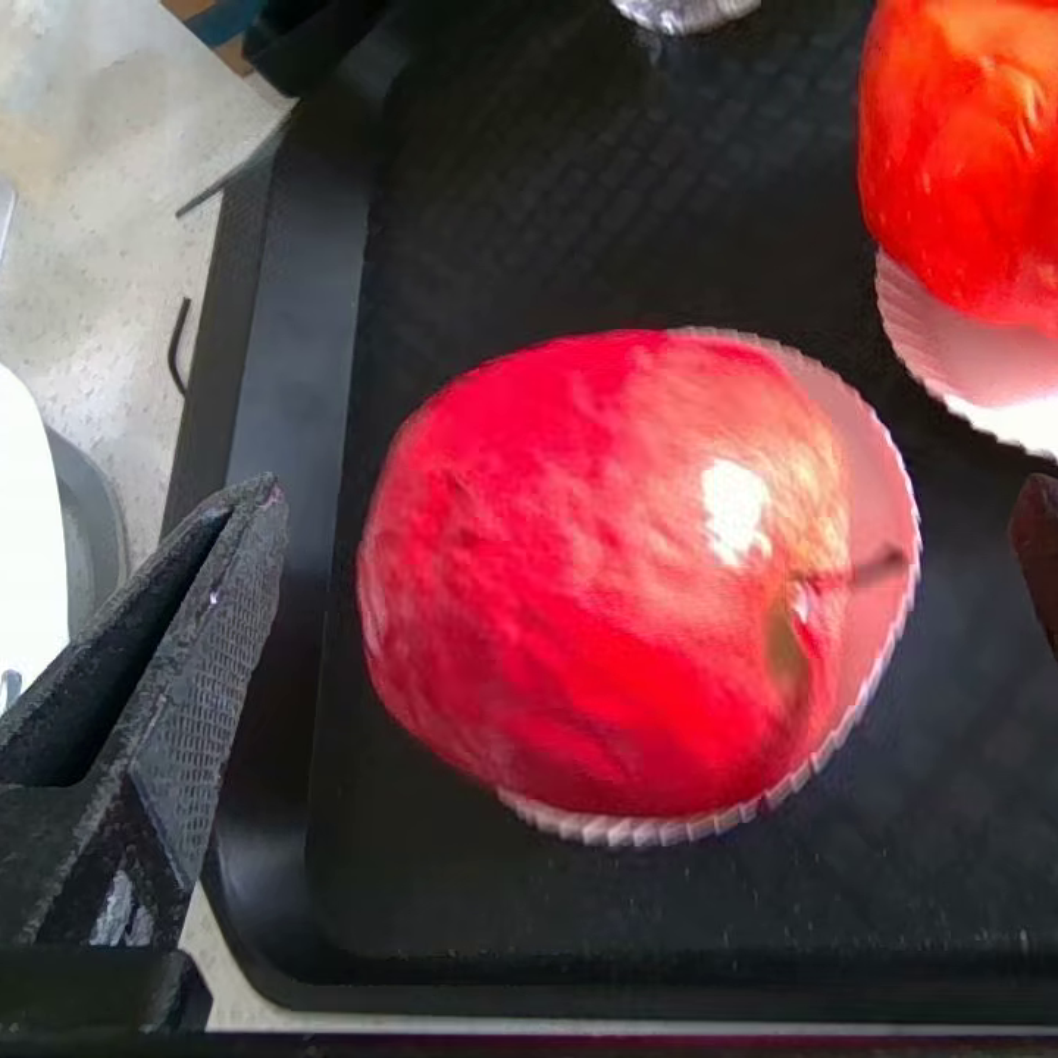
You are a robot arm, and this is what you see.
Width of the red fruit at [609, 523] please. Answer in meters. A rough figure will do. Something like 0.07 m.
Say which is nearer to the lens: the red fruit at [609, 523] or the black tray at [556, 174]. The nearer one is the red fruit.
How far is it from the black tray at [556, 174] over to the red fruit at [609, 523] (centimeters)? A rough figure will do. It's about 18 cm.
